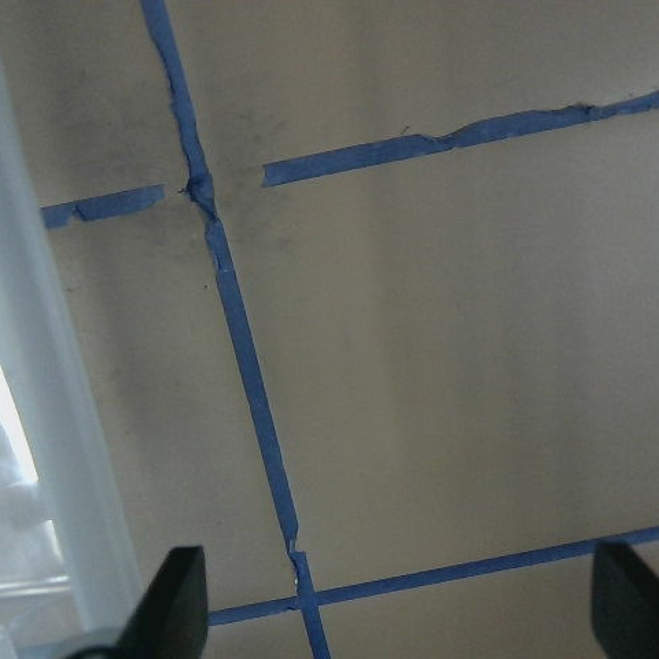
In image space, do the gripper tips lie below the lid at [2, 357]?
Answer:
Yes
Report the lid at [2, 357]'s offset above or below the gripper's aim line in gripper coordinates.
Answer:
1.2 inches up
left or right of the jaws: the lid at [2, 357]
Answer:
Left
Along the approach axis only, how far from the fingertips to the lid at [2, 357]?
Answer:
6.2 inches
